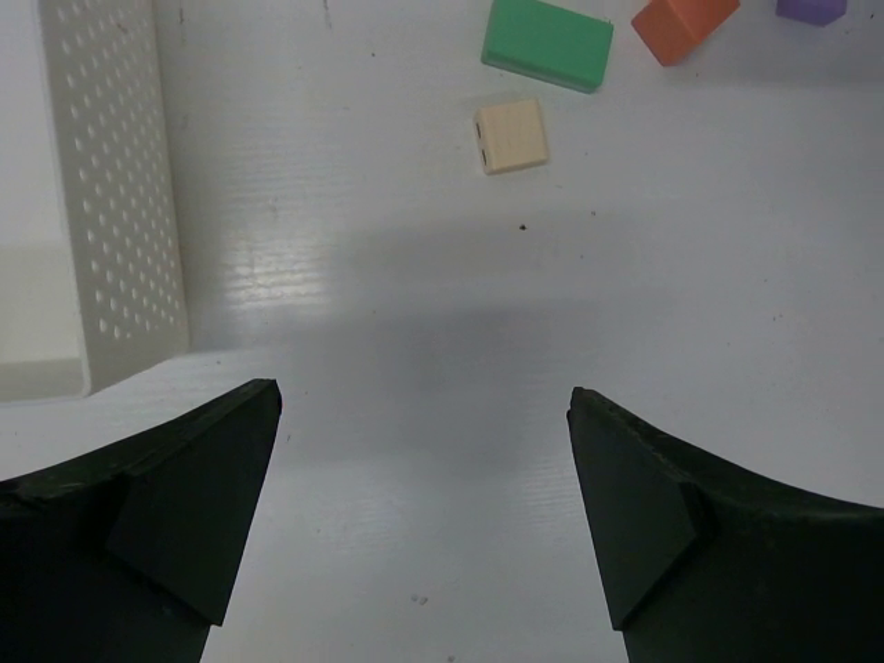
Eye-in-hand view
- If this image were displayed mirrored, would the orange block @ (673,26) show up on the left or right half?
A. right
B. left
- B.
- To set a sponge in the opposite half of the image from the orange block @ (673,26), should the robot put it in the right or left half?
A. left
B. right
- A.
